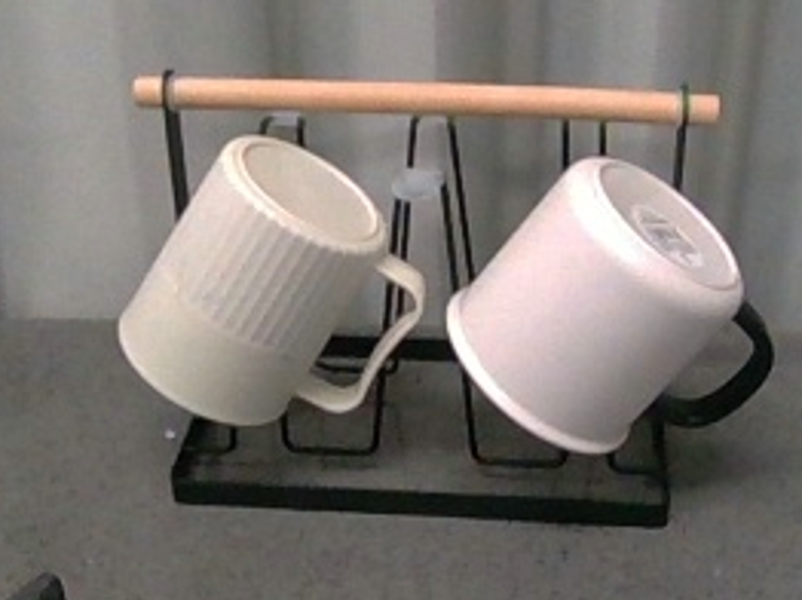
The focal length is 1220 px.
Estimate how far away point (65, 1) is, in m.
0.61
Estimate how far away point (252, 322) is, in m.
0.48
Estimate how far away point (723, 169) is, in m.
0.69
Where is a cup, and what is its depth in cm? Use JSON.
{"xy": [273, 249], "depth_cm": 46.6}
